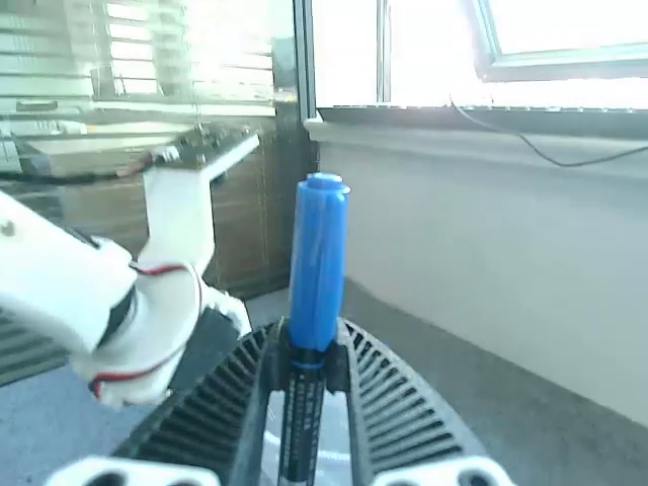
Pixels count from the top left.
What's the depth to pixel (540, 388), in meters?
approx. 0.511m
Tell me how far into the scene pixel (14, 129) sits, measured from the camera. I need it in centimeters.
approx. 52.2cm
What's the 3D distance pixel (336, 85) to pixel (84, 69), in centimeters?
approx. 37.7cm
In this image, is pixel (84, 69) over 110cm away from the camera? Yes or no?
no
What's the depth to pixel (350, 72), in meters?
approx. 0.778m
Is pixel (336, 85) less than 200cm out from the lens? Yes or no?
yes
